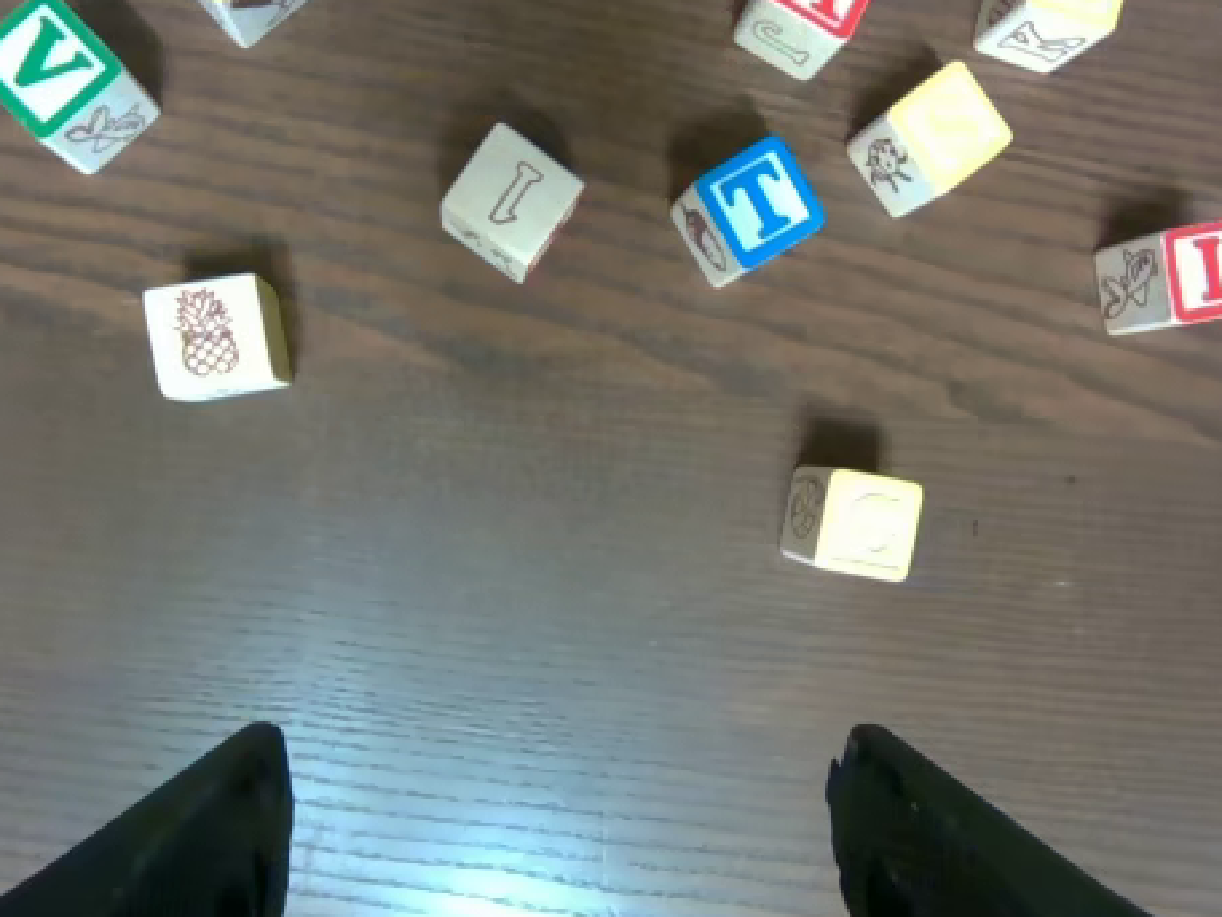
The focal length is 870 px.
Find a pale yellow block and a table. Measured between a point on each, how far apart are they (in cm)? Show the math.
Pale yellow block: pixel (850, 518), depth ≈ 25.7 cm
Table: pixel (499, 687), depth ≈ 27.8 cm
Gap across the image ≈ 11.8 cm
Depth gap = 27.8 − 25.7 = 2.1 cm
Total distance = √(gap across the image² + depth gap²) = √(11.8² + 2.1²) = 12.0 cm
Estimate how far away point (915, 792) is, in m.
0.077
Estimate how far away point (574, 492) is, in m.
0.279
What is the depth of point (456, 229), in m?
0.258
